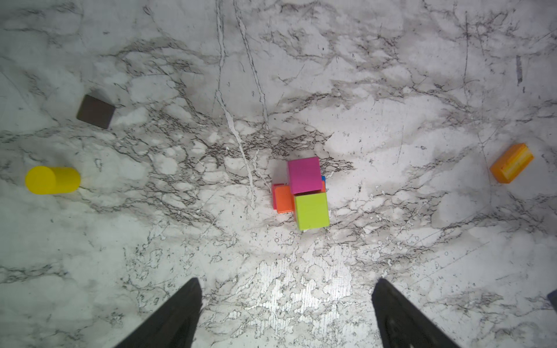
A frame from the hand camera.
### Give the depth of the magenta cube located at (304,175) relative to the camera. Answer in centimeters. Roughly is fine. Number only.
18

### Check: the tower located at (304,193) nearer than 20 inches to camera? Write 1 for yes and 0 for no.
1

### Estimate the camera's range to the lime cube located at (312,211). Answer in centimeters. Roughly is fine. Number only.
18

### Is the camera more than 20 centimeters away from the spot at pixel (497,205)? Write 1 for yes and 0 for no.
1

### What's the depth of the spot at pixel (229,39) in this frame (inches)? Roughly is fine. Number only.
10

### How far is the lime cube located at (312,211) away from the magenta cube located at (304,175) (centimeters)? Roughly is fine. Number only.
3

